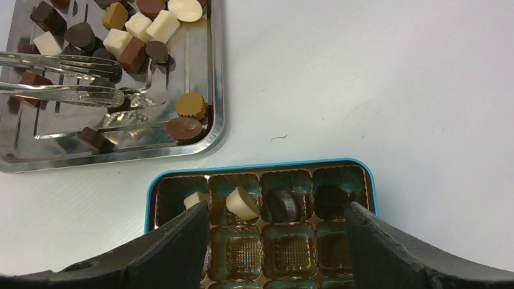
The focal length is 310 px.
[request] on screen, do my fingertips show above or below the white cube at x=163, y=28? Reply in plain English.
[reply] The fingertips appear below the white cube at x=163, y=28 in the image.
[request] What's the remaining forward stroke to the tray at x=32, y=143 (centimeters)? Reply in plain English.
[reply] The fingertips would draw even with the tray at x=32, y=143 after a forward move of 15.8 centimeters.
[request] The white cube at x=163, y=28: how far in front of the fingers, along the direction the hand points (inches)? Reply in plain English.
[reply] Moving straight along its axis, the tool tip reaches the level of the white cube at x=163, y=28 after 10.5 inches.
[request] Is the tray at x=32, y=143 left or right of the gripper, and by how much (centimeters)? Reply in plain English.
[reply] The off-center distance of the tray at x=32, y=143 from the gripper centerline is 27.0 centimeters to the left.
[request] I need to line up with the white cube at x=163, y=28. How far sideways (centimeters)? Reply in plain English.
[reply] The lateral offset of the white cube at x=163, y=28 from the gripper fingertips is 13.0 centimeters to the left.
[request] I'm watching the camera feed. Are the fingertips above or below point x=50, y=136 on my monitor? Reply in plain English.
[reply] In the picture, the fingertips are below point x=50, y=136.
